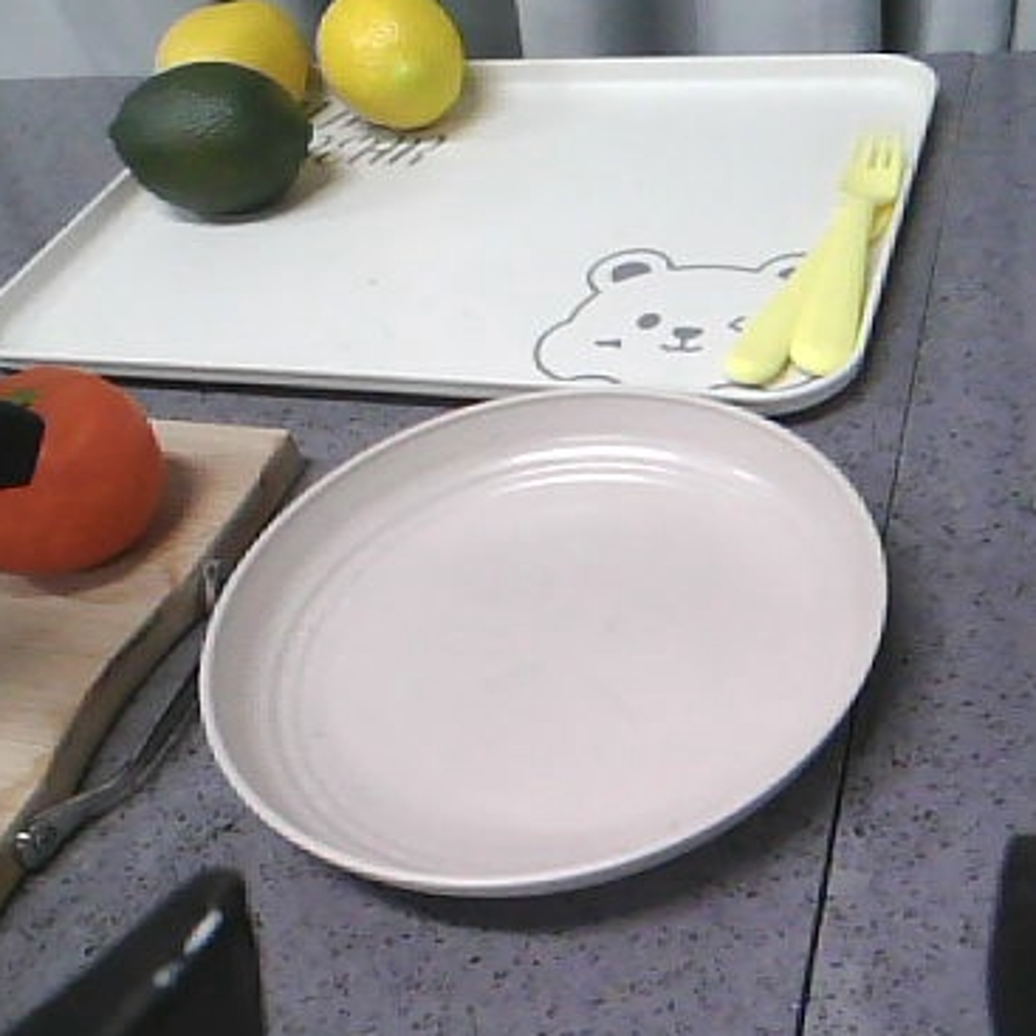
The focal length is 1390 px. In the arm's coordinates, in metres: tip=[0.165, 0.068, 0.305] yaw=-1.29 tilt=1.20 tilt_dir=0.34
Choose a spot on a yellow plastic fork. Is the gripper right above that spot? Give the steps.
Yellow plastic fork: pixel (825, 334)
Going straight down, the gripper lands: below the picture
Gap right in the picture ≈ 0.041 m
Gap up in the picture ≈ 0.363 m
Picture right, in the arm's axes = (cos(yaw), sin(yaw)) = (cos(-1.29), sin(-1.29)) = (0.277, -0.961)
Picture up, in the arm's axes = (-sin(yaw), cos(yaw)) = (0.961, 0.277)
Move = gap right * picture right + gap up * picture up = 0.041 * (0.277, -0.961) + 0.363 * (0.961, 0.277) = (0.360, 0.061) m
New position = tip + move = (0.165, 0.068) + (0.360, 0.061) = (0.525, 0.129) m
Distance to move = sqrt(0.360^2 + 0.061^2) = 0.365 m
Lined up (within 0.02 m)? 0.365 >= 0.02, so no
